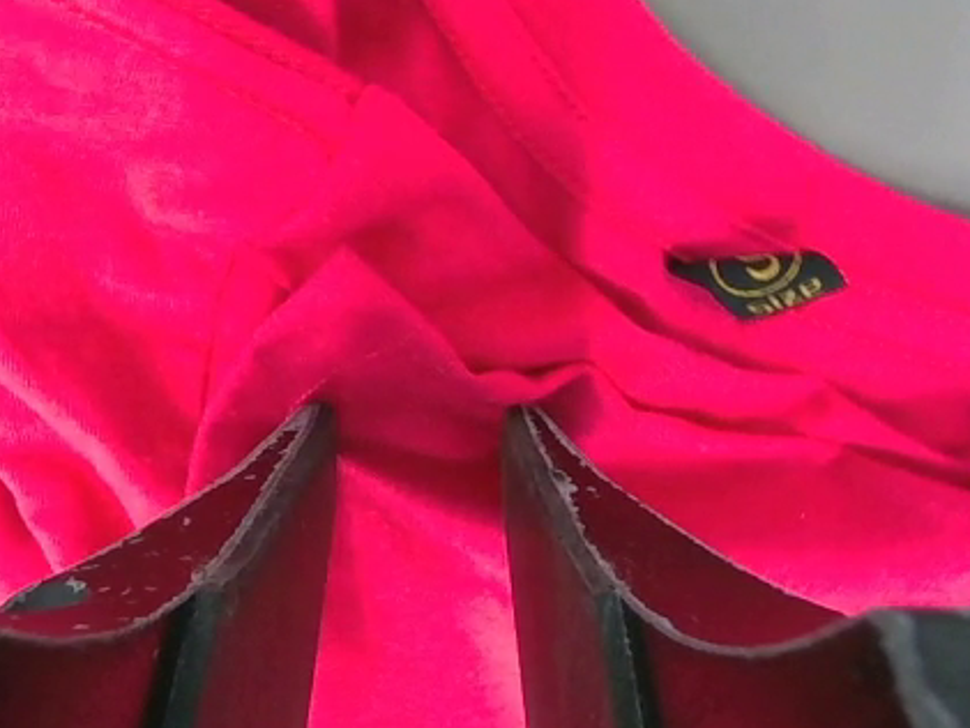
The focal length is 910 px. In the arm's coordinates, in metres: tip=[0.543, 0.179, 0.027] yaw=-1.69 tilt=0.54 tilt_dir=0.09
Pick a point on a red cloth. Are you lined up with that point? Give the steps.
Red cloth: pixel (286, 104)
Where the gripper would land: (415, 418)
Offset right in the picture ~ -0.017 m
Offset up in the picture ~ 0.052 m
Picture right, in the arm's axes = (cos(yaw), sin(yaw)) = (cos(-1.69), sin(-1.69)) = (-0.119, -0.993)
Picture up, in the arm's axes = (-sin(yaw), cos(yaw)) = (0.993, -0.119)
Move = offset right * picture right + offset up * picture up = -0.017 * (-0.119, -0.993) + 0.052 * (0.993, -0.119) = (0.054, 0.011) m
New position = tip + move = (0.543, 0.179) + (0.054, 0.011) = (0.597, 0.190) m
Length of the move = sqrt(0.054**2 + 0.011**2) = 0.055 m
Lined up (within 0.02 m)? 0.055 >= 0.02, so no
